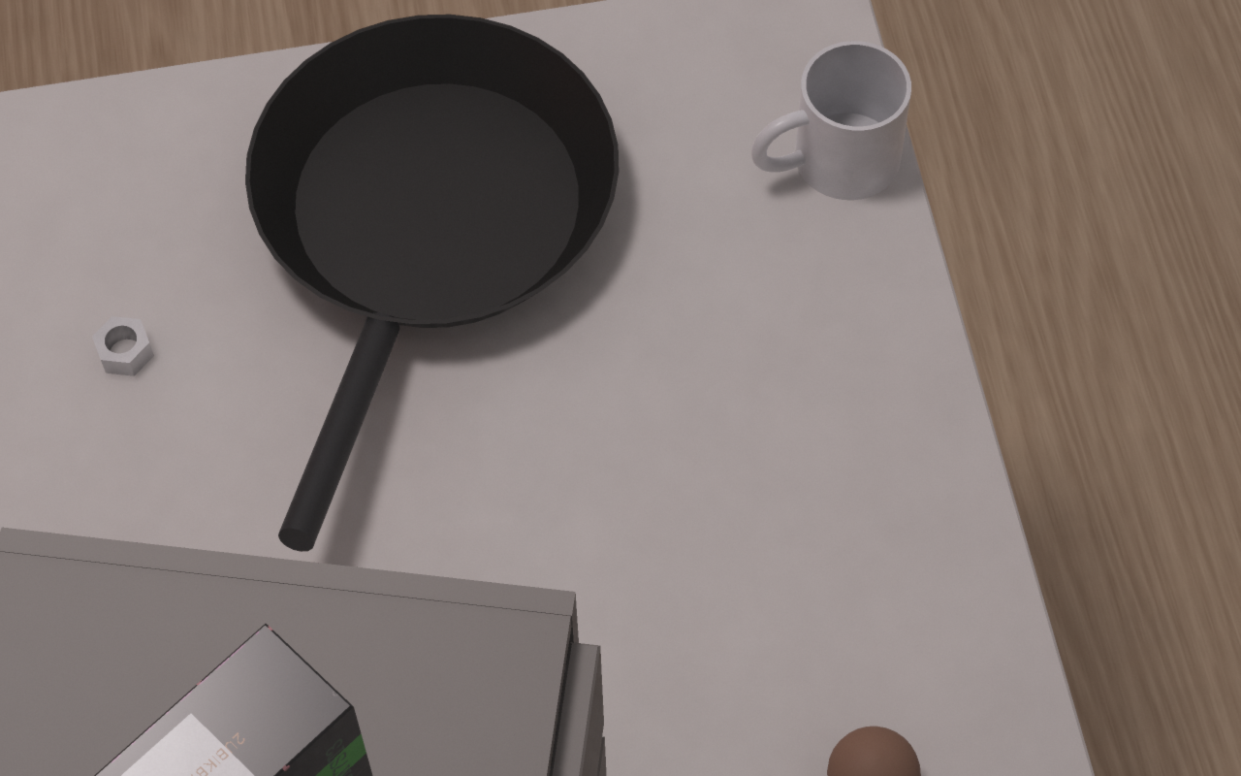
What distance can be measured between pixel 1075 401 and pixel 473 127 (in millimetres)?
1116

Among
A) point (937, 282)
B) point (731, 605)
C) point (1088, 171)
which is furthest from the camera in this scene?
point (1088, 171)

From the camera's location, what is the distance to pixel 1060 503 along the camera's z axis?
8.373 feet

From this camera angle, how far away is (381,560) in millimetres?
1520

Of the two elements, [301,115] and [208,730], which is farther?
[301,115]

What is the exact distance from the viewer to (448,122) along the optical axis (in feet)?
5.488

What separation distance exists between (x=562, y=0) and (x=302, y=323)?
134.2cm

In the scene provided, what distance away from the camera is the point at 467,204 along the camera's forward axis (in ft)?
5.383

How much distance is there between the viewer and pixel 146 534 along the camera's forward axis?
1530 millimetres

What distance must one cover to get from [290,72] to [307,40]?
1173 millimetres

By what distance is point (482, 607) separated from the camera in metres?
0.966

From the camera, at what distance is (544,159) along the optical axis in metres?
1.657

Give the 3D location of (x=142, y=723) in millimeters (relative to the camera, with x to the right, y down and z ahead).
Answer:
(-180, 126, 945)

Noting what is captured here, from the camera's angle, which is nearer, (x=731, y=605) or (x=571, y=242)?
(x=731, y=605)

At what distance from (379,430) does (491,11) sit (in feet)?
4.536

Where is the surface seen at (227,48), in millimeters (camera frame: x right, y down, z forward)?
(-447, -385, 2846)

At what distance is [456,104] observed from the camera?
5.512 feet
